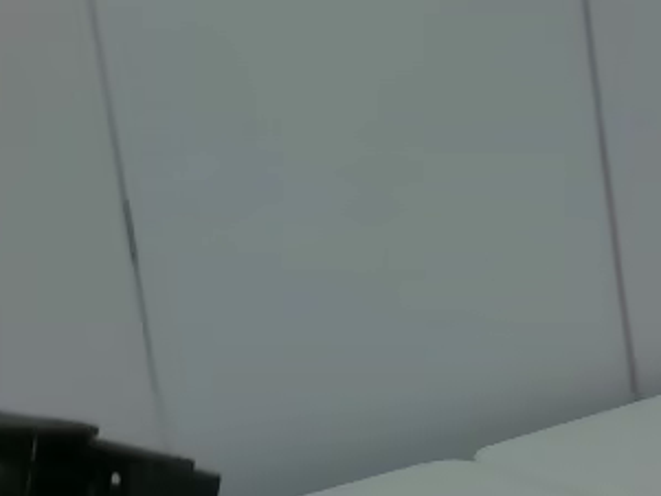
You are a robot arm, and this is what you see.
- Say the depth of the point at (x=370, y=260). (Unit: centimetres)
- 99.8 cm.
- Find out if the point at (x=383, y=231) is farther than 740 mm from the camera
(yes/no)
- Yes.
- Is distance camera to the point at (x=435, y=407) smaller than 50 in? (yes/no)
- Yes.
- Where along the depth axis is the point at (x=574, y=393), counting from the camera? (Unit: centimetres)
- 106.9 cm.
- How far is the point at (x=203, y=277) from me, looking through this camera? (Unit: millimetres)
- 951 mm.
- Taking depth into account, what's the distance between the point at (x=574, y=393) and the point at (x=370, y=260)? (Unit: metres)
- 0.208 m.
